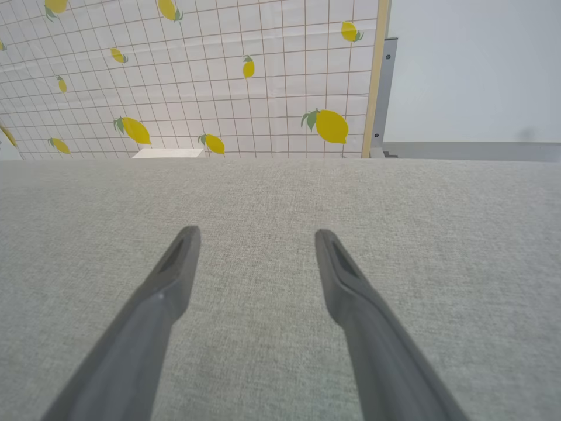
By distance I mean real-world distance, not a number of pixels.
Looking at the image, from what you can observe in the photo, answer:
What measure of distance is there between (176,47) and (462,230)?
2.475ft

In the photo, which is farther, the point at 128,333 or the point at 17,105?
the point at 17,105

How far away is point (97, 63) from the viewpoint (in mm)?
741

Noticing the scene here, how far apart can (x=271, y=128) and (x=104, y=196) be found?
1.964 ft

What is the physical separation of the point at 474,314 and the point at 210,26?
0.750m

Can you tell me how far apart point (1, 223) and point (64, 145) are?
91.9 cm

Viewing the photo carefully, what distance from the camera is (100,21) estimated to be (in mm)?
674

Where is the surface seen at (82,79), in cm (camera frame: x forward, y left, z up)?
(77.5, 58.0, 38.7)

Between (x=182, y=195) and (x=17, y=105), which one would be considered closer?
(x=182, y=195)

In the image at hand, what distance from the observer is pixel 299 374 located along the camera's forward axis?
0.122 meters

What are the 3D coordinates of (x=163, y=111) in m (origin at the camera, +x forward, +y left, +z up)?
(0.805, 0.340, 0.288)

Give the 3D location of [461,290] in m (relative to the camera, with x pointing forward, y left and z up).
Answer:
(0.155, -0.091, -0.040)

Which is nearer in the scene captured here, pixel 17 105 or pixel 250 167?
pixel 250 167

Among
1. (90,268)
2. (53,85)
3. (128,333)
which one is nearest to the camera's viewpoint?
(128,333)

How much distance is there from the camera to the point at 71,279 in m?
0.166

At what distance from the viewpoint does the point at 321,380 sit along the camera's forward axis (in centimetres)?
12.0

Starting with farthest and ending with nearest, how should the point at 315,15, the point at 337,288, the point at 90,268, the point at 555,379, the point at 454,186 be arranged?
the point at 315,15, the point at 454,186, the point at 90,268, the point at 555,379, the point at 337,288

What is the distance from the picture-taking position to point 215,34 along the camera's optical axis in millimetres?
667

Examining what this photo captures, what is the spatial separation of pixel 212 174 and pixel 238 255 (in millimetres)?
124

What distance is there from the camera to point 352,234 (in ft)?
0.633

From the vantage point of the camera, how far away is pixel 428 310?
14.5 centimetres

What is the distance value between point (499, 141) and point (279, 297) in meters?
1.031

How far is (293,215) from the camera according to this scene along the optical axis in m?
0.212
